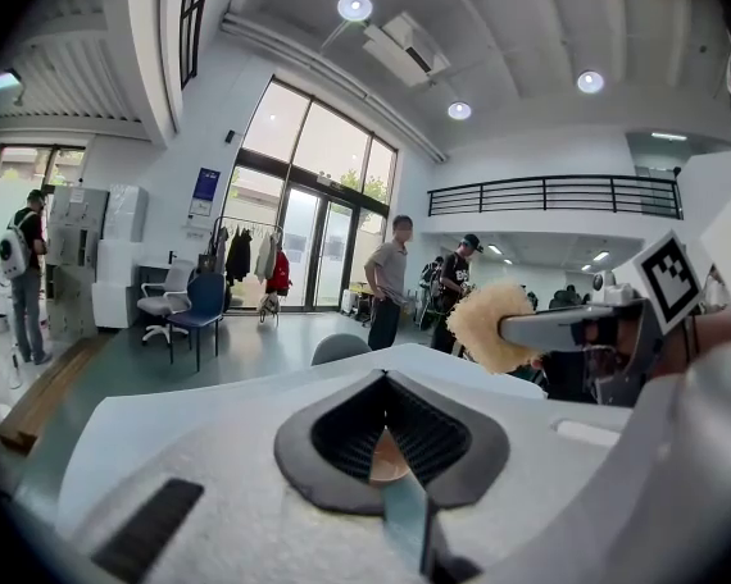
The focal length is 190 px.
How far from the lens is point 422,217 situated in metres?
5.12

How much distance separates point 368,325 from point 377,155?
4.20 m

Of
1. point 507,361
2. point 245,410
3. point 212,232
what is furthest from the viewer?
point 212,232

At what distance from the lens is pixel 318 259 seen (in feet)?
12.64

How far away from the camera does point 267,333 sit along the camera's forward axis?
260.1 centimetres

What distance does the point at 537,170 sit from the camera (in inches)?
109.75

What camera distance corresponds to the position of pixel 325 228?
3.82 metres

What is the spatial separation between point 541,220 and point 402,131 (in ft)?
13.16

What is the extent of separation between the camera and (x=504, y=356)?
16.1cm

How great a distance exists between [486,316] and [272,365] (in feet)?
7.07

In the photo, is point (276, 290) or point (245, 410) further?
point (276, 290)

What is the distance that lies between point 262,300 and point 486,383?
3.07 metres

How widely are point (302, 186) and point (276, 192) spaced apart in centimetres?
52.2

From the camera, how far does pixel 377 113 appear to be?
3474 millimetres

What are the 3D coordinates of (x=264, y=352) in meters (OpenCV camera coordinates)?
(-1.152, 0.706, 2.086)

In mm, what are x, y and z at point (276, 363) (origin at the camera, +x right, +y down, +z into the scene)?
(-950, 764, 1951)

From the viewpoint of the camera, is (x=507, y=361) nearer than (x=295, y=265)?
Yes

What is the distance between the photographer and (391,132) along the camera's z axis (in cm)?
390.8

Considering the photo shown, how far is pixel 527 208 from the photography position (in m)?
3.15

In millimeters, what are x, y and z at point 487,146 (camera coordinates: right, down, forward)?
(3125, -3750, 3609)

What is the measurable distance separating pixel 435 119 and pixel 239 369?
6683mm

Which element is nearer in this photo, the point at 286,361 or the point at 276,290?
the point at 286,361

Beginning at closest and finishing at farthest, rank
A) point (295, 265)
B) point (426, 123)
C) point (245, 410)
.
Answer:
point (245, 410)
point (295, 265)
point (426, 123)
